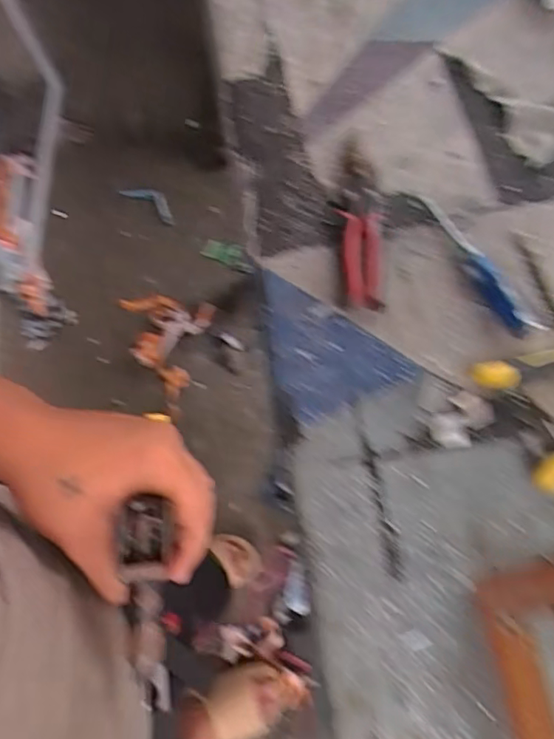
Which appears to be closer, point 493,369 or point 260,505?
point 493,369

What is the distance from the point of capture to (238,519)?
126.2cm

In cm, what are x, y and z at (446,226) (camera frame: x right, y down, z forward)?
(18.0, -15.2, 59.4)

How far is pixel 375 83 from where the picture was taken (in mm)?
702

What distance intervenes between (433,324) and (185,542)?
33.3 centimetres

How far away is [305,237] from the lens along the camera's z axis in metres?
0.601

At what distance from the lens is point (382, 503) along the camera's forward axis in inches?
18.56

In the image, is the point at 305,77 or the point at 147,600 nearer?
the point at 147,600

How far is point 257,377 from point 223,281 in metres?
0.327

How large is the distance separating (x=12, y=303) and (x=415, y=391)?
4.208 ft

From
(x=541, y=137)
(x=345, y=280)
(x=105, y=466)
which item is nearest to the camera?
(x=105, y=466)

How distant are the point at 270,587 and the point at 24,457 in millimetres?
1000

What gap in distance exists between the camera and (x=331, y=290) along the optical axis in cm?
56.3

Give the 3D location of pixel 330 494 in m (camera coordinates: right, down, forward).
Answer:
(0.045, 0.106, 0.475)

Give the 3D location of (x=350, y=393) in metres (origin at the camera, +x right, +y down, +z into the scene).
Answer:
(0.068, 0.022, 0.518)

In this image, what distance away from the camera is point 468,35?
2.408ft

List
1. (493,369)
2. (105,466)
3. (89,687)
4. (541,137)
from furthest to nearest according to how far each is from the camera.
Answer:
(541,137) > (493,369) > (105,466) > (89,687)

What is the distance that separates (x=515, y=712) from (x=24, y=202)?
170.0cm

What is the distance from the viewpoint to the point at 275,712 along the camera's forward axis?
106.1cm

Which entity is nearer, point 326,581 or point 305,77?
point 326,581

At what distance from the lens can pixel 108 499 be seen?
0.301 metres

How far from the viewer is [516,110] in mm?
659

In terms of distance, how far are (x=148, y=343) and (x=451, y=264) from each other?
100.6 cm
